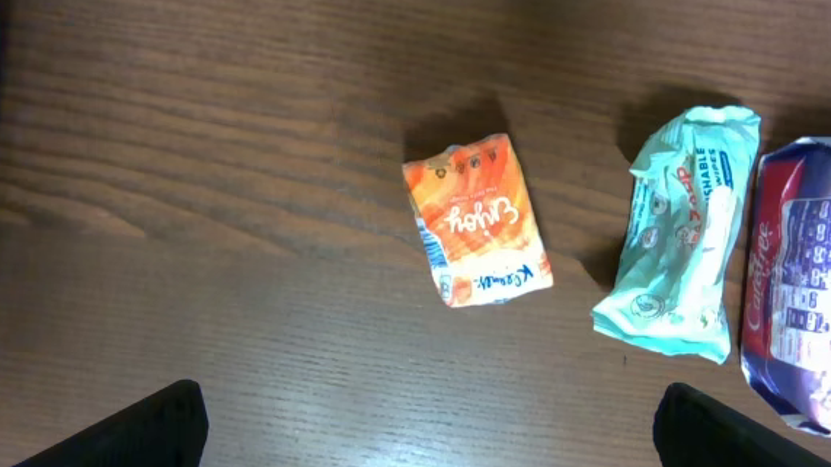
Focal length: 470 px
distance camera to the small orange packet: 21 centimetres
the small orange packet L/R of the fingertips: right
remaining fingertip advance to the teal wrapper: 12 centimetres
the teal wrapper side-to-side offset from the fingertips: 11 centimetres to the right
